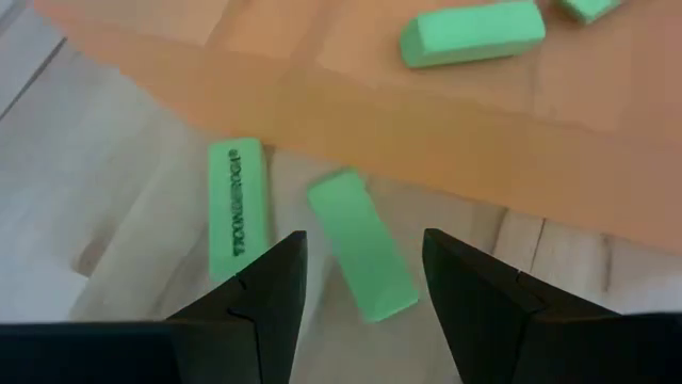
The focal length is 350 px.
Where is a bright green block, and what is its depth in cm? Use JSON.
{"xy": [238, 175], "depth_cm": 13.8}
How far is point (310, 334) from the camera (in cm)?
12.6
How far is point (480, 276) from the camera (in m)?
0.077
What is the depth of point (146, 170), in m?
0.153
